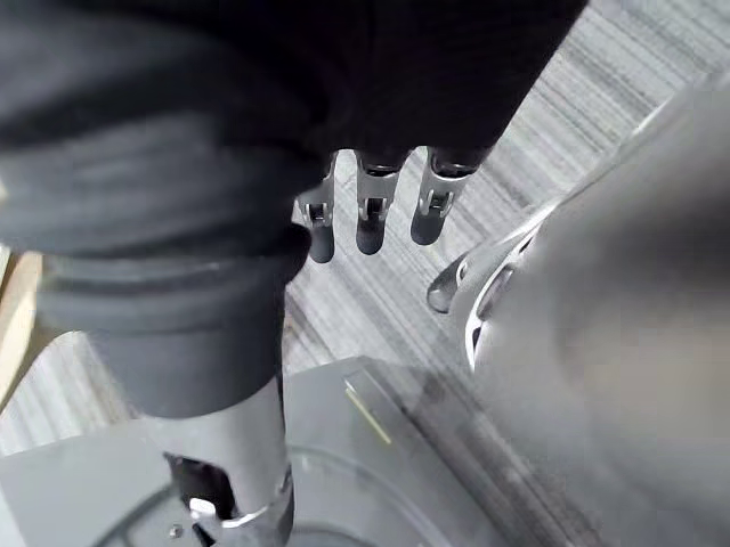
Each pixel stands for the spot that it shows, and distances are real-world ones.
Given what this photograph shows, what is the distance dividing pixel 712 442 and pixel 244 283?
0.132 metres

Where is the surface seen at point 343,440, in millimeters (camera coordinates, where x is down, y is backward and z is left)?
(175, -396, 13)

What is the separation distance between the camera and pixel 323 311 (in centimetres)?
66.0

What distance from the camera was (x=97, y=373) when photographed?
0.873 meters

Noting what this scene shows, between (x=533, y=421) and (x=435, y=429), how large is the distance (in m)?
0.447

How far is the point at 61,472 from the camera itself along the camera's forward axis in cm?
19.1

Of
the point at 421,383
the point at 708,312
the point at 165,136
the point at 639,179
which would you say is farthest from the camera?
the point at 421,383

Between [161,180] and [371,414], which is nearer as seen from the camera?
[161,180]

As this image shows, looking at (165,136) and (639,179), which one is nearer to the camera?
(165,136)

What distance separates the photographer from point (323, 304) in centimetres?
66.1

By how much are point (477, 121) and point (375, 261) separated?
1.799 feet

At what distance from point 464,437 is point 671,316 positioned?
524 millimetres

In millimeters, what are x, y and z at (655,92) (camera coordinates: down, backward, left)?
(-284, -492, -435)

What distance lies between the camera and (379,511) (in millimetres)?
353

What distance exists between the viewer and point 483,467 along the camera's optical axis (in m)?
0.546

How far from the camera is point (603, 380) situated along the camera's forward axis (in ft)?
0.378

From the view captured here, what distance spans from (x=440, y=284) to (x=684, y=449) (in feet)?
1.578

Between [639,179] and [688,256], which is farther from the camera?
[639,179]

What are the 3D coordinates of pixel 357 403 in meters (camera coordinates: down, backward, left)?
(0.163, -0.484, -0.003)

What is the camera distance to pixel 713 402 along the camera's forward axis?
90 millimetres

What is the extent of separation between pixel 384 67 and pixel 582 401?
131mm

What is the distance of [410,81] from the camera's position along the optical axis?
0.065 m

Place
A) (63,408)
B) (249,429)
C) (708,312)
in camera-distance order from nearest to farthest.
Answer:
1. (249,429)
2. (708,312)
3. (63,408)
